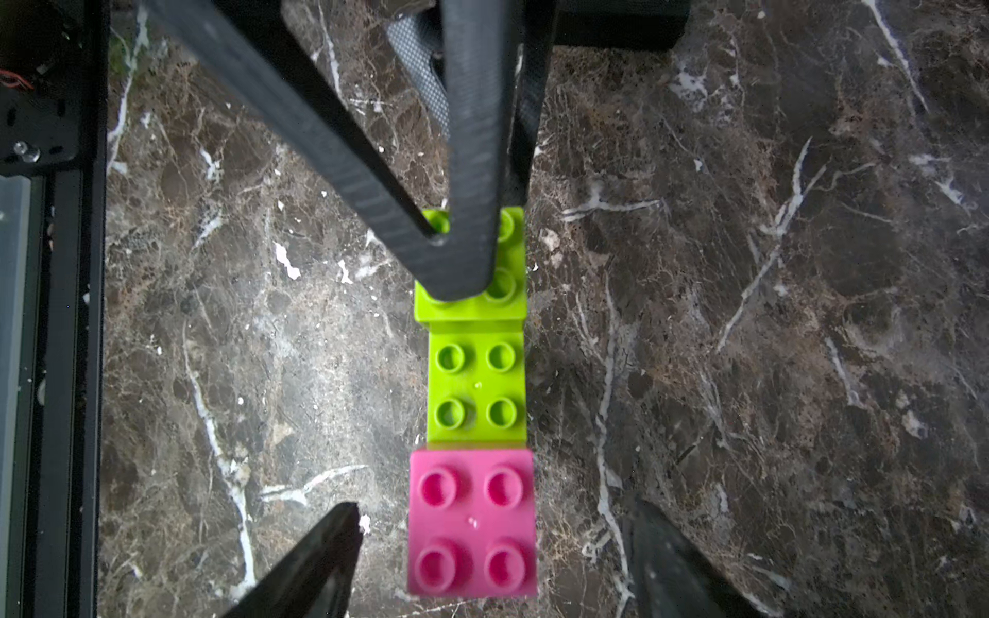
Input: the pink brick near column 472, row 505 relative to the jaws, all three axes please
Measure in centimeters.
Output: left: 0.5 cm, up: 1.3 cm, back: 0.7 cm
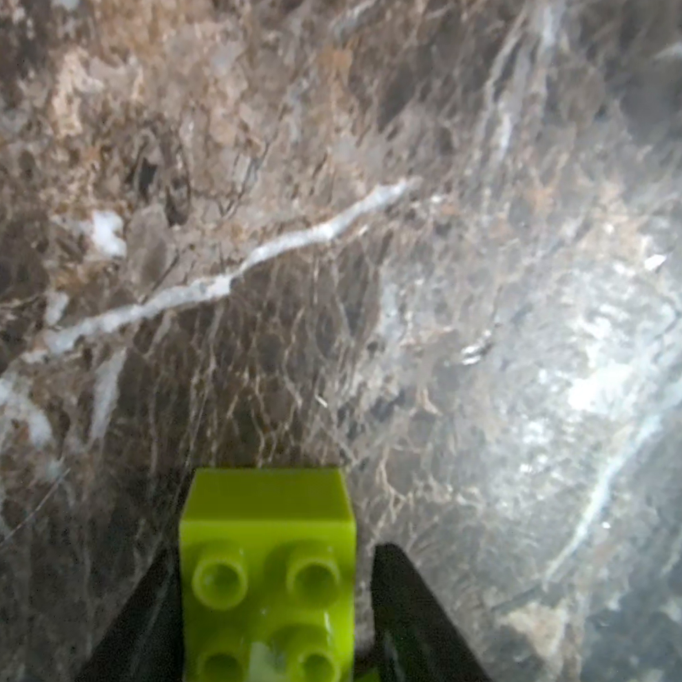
Input: the lime brick near column 268, row 534 relative to the jaws, all three axes please
Measure in centimeters.
Output: left: 0.1 cm, up: 1.9 cm, back: 0.8 cm
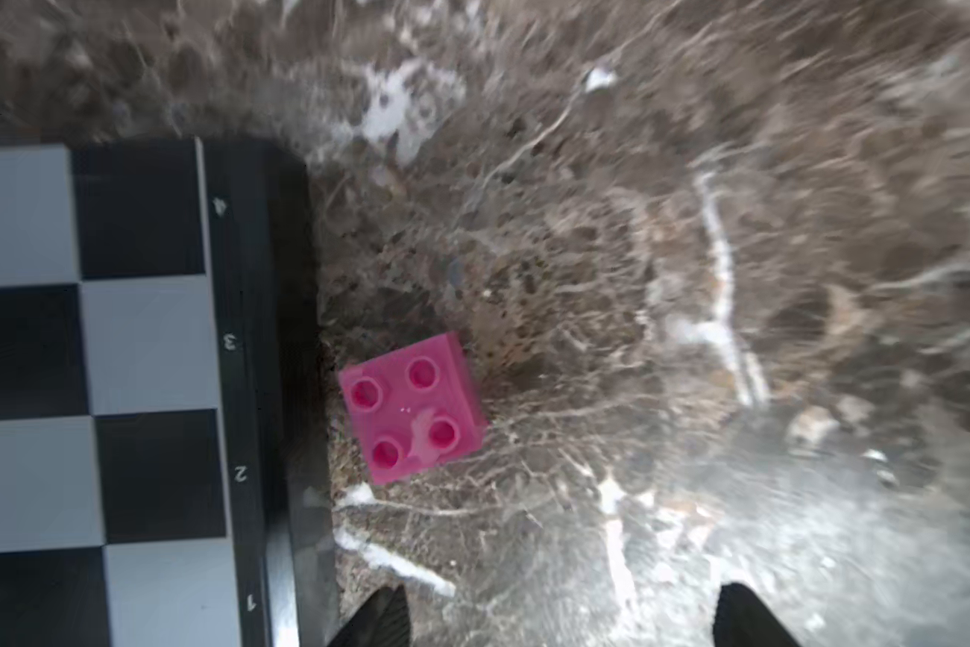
Input: the pink brick near column 413, row 405 relative to the jaws, all three axes please
1) left: 3.8 cm, up: 0.8 cm, forward: 5.0 cm
2) right: 3.8 cm, up: 0.8 cm, forward: 5.0 cm
Output: 1
